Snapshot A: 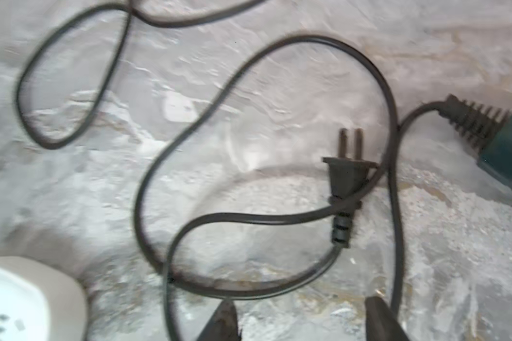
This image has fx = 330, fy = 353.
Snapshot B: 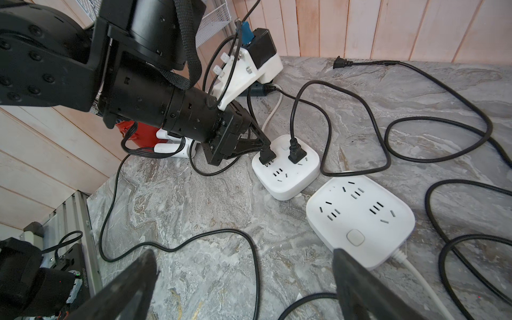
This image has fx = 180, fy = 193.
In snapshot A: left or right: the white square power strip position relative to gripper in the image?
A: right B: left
B
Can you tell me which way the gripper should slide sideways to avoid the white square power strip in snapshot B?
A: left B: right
A
